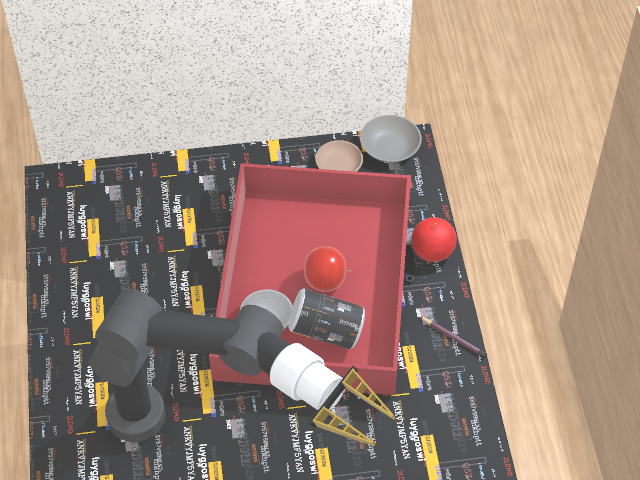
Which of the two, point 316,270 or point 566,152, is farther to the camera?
point 566,152

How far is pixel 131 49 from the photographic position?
2.742 metres

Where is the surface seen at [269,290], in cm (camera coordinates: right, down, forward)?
(-8.5, 8.5, 237.4)

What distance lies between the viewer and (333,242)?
2.467m

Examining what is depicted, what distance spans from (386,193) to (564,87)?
1.389 m

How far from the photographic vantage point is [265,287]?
94.90 inches

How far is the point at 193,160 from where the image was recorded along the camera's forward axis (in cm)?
258.2

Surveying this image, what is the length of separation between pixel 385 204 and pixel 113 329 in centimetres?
70.0

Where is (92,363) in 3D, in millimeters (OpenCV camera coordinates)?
(-337, 183, 2086)

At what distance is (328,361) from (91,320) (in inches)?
16.05

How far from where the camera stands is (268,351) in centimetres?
201.6

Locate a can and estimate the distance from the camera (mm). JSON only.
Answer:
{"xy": [326, 318], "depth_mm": 2274}

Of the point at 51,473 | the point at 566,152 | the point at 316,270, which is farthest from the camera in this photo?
the point at 566,152

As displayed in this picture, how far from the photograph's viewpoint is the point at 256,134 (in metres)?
2.994

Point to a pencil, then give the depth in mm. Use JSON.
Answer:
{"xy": [455, 338], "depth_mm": 2342}

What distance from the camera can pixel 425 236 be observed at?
2.397m

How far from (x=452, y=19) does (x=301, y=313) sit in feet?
5.988

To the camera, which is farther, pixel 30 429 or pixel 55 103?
pixel 55 103

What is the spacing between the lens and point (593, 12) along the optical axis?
3.910 meters
